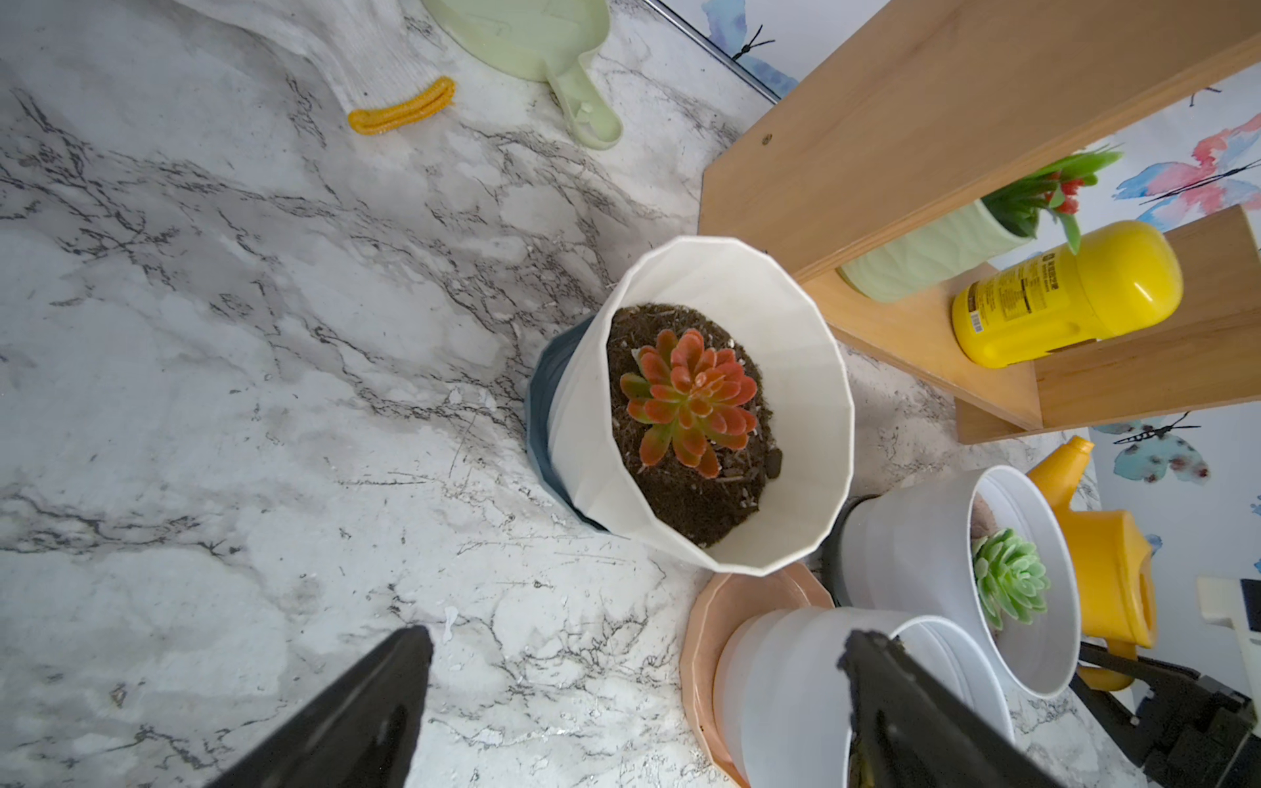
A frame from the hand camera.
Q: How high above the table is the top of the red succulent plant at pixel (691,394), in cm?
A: 11.5
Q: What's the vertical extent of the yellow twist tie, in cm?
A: 1.7
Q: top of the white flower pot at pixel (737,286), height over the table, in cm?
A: 12.2
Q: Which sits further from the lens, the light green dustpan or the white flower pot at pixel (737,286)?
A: light green dustpan
